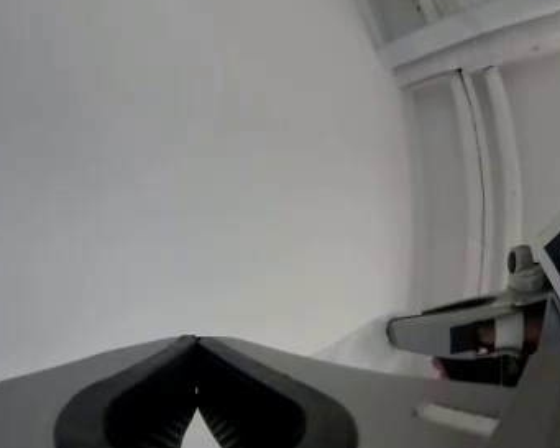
Query: Which one is farther, camera-wise: the spot at pixel (396, 246) or the spot at pixel (158, 258)?
Result: spot at pixel (396, 246)
Query: Along the viewing direction, how far away is the spot at pixel (69, 81), in inches? Just the number.
Result: 10.4
Query: If you stretched a string from the spot at pixel (165, 258) straight to the spot at pixel (396, 246), how long would it be, in inches? Just the number.
Result: 39.9
